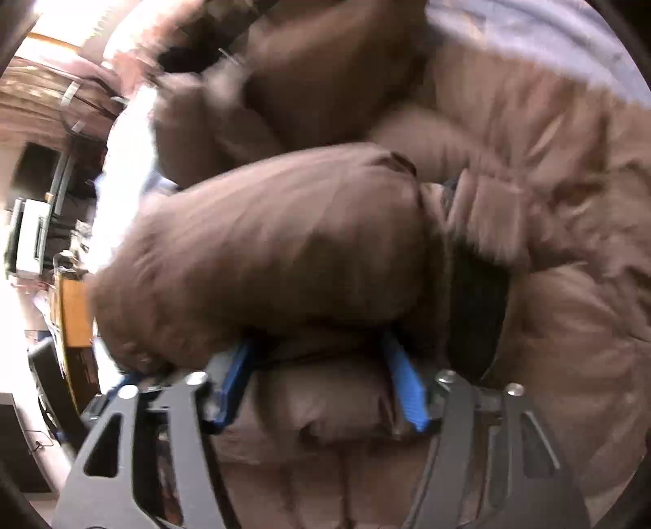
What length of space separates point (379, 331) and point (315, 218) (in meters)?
0.056

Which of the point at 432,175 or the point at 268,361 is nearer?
the point at 268,361

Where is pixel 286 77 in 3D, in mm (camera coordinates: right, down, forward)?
(-26, -135, 140)

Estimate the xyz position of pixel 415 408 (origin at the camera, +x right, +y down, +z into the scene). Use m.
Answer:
(0.029, 0.044, 0.064)

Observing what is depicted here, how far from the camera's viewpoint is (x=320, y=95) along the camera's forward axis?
15.0 centimetres

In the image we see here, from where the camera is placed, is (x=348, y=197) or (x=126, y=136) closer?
(x=348, y=197)

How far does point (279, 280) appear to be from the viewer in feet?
0.268

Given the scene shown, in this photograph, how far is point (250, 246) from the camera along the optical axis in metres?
0.079

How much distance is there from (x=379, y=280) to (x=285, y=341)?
0.147 ft

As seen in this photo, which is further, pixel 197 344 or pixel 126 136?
pixel 126 136

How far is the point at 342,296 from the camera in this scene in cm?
8.6

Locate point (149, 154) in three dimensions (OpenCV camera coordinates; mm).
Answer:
(-412, -267, 446)

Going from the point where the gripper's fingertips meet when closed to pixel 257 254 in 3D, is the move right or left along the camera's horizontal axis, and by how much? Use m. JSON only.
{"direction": "left", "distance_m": 0.022}

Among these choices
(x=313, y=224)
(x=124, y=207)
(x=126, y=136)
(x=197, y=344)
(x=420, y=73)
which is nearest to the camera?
(x=313, y=224)

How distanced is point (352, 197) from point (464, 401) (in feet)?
0.237

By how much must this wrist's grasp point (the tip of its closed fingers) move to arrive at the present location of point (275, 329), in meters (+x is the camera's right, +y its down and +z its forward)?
(-0.020, -0.011, -0.033)

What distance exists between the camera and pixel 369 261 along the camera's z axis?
0.260 feet

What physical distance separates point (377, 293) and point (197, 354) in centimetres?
8.2

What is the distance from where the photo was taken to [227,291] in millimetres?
85

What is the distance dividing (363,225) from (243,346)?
0.063 m

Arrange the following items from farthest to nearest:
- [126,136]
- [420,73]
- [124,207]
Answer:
[126,136] > [124,207] > [420,73]

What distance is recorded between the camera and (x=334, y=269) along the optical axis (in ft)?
0.263

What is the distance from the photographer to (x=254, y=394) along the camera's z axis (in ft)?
0.298

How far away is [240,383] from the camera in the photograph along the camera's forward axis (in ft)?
0.254

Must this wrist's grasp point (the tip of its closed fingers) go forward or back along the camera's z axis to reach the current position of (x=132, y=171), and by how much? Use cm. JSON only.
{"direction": "forward", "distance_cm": 37.0}

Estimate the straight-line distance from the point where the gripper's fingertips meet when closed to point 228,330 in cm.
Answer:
5.3
